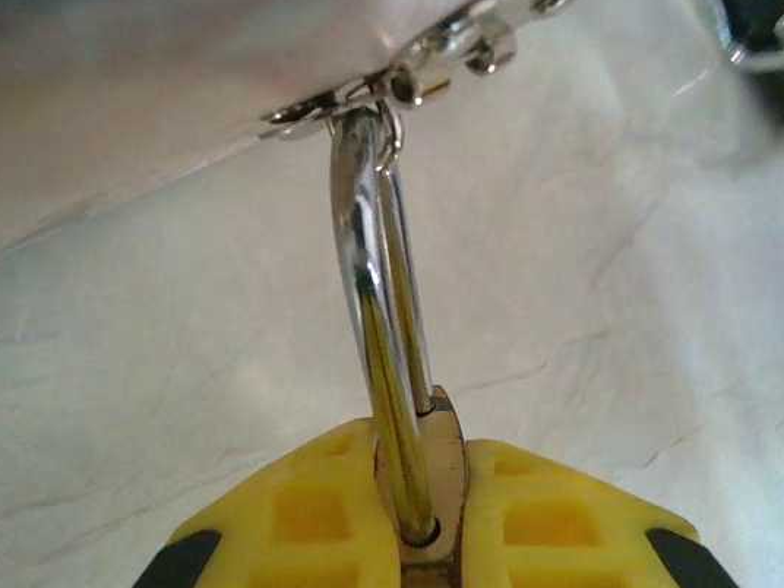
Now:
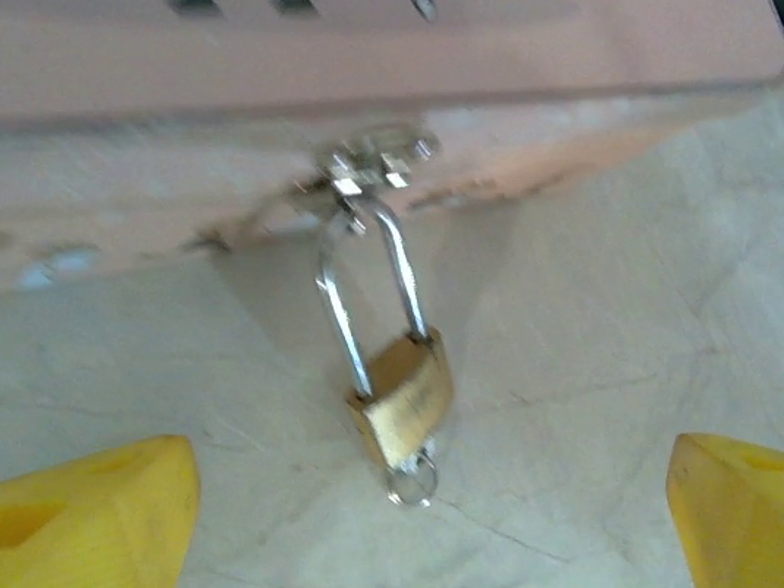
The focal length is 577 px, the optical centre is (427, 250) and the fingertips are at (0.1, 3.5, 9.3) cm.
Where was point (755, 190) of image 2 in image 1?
[658, 149]
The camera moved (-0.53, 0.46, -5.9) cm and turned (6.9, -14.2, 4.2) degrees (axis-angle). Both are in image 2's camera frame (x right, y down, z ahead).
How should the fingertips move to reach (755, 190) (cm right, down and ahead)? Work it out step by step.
Same point in image 1: (658, 149)
Lens distortion: small
With the camera's turn undone = (658, 149) rotated by (-6.9, 14.2, -4.2) degrees = (833, 186)
Shift in x = 833 - 755 = 78 px
Pixels from centre = 833 - 427 = 406 px
Depth = (focal length * move right - pixels from centre * move ahead) / shift = (577 * (-0.53) - 406 * (-5.9)) / 78 = (-305.81 - (-2395.4)) / 78 = 2089.59 / 78 = 26.8 cm
Right of the camera ~ 15.4 cm
Down from the camera ~ -2.8 cm
Offset = (right, down, depth) - fingertips = (15.4, -2.8, 26.8) - (0.1, 3.5, 9.3) = (15.3, -6.3, 17.5) cm
Between the fingers? no
